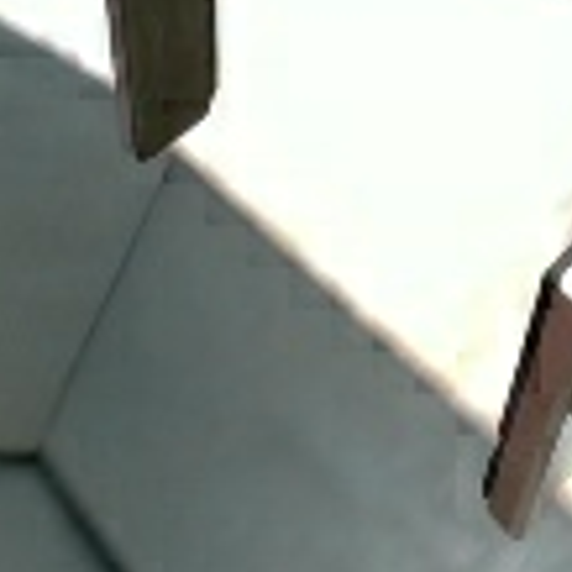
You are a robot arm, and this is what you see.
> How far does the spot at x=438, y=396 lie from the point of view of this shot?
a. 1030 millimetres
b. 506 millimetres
b
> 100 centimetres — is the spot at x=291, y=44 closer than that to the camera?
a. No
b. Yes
b
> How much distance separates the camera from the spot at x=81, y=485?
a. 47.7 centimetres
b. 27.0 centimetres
a
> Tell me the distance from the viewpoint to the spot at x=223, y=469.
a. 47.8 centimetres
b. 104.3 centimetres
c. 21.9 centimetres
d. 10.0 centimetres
a
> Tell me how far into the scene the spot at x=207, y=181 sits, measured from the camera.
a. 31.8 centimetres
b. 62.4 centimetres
b
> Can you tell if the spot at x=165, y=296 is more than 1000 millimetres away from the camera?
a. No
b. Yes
a
